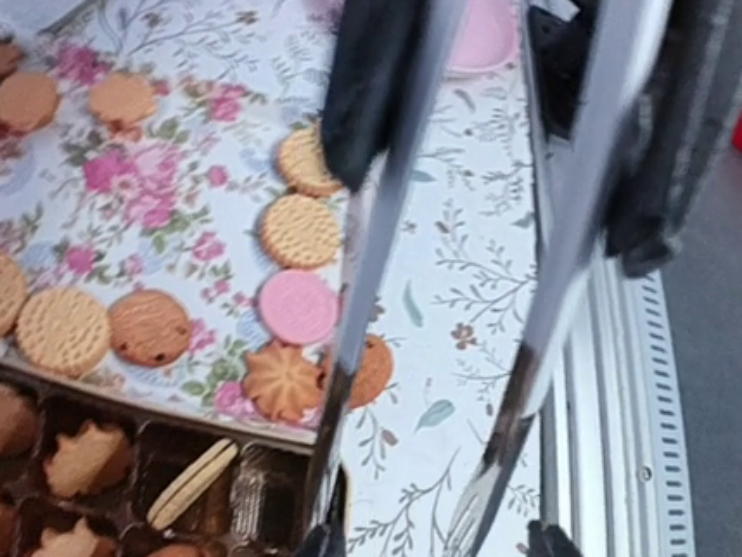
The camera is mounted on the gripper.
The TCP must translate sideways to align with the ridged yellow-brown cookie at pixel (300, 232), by 0.08 m left.
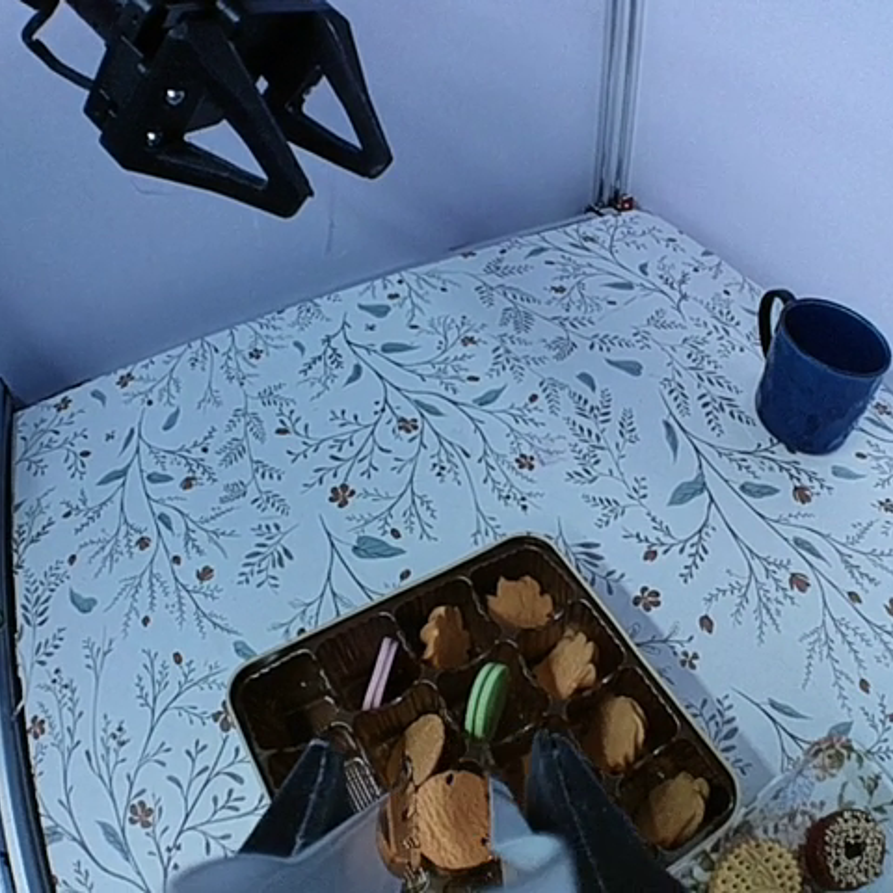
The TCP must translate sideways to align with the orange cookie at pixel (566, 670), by 0.07 m right.
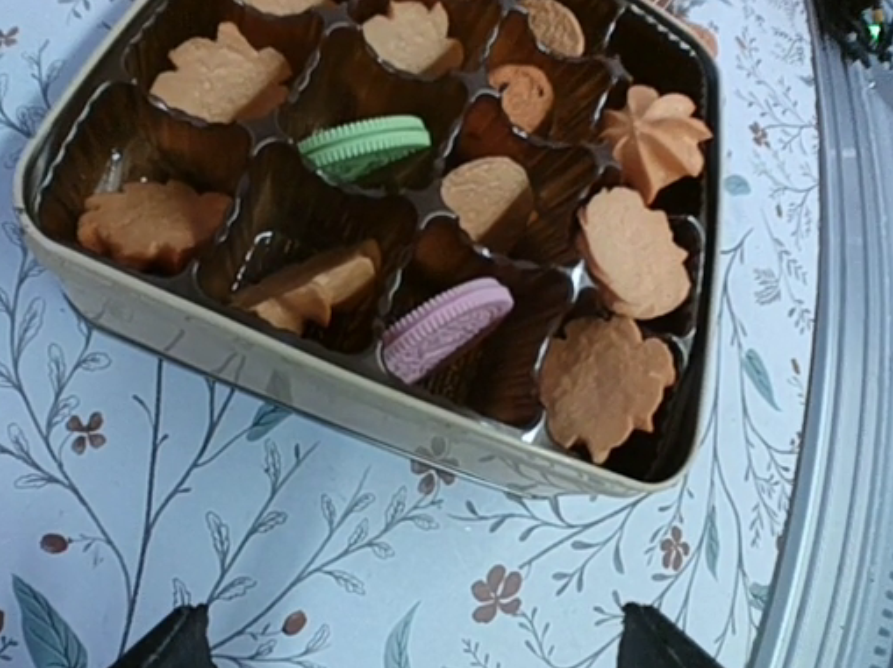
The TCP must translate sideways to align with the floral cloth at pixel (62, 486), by 0.10 m left.
